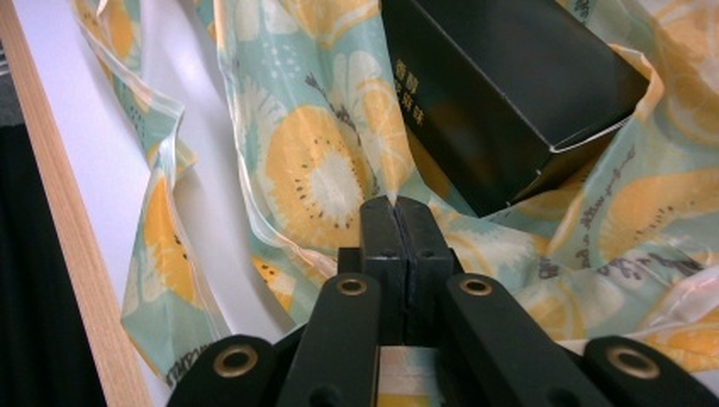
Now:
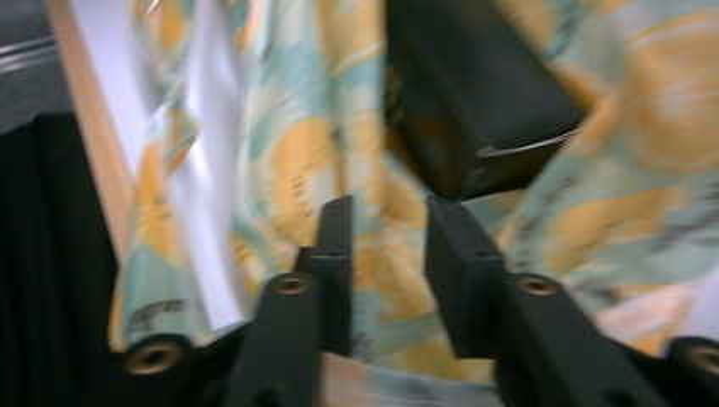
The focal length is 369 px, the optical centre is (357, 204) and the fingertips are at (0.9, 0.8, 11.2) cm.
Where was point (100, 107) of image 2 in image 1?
[49, 124]
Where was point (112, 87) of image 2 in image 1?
[61, 99]
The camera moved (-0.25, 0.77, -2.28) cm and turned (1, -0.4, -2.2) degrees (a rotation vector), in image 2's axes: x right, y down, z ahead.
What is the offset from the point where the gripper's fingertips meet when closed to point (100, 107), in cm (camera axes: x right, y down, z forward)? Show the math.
In image 1: (49, 124)
Lens distortion: small
With the camera's turn undone = (49, 124) rotated by (-1, 0.4, 2.2) degrees = (58, 120)
Shift in x = 58 - 100 = -42 px
Pixels from centre = 58 - 357 = -299 px
Depth = (focal length * move right - pixels from centre * move ahead) / shift = (369 * (-0.25) - (-299) * (-2.28)) / (-42) = (-92.25 - 681.72) / (-42) = -773.97 / (-42) = 18.4 cm
Right of the camera: about -13.0 cm
Down from the camera: about -4.9 cm
Offset = (right, down, depth) - fingertips = (-13.0, -4.9, 18.4) - (0.9, 0.8, 11.2) = (-13.9, -5.7, 7.2) cm
If I closed now, would that point be between the fingertips? no
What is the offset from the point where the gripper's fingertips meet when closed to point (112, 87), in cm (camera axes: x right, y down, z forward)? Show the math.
In image 1: (61, 99)
Lens distortion: small
With the camera's turn undone = (61, 99) rotated by (-1, 0.4, 2.2) degrees = (71, 95)
Shift in x = 71 - 112 = -41 px
Pixels from centre = 71 - 357 = -286 px
Depth = (focal length * move right - pixels from centre * move ahead) / shift = (369 * (-0.25) - (-286) * (-2.28)) / (-41) = (-92.25 - 652.08) / (-41) = -744.33 / (-41) = 18.2 cm
Right of the camera: about -12.3 cm
Down from the camera: about -5.8 cm
Offset = (right, down, depth) - fingertips = (-12.3, -5.8, 18.2) - (0.9, 0.8, 11.2) = (-13.2, -6.6, 7.0) cm
If I closed now, would that point be between the fingertips? no
